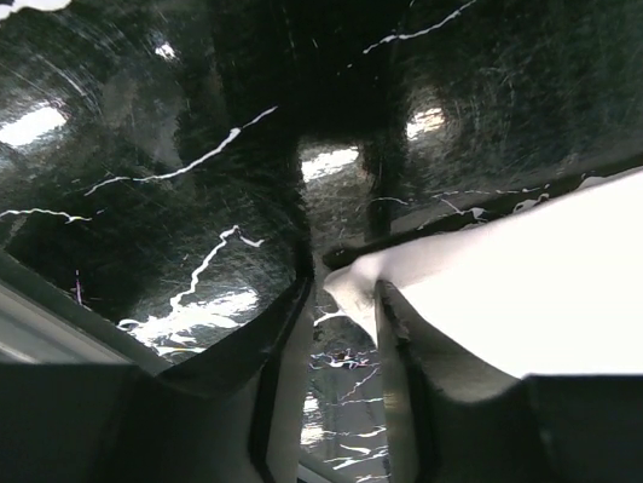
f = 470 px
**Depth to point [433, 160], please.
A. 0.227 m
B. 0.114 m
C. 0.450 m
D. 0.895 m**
B

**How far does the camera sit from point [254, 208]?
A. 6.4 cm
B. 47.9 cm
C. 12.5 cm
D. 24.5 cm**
C

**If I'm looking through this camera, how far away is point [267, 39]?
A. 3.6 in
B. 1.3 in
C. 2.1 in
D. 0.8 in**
A

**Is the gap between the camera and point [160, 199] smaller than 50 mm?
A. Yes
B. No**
B

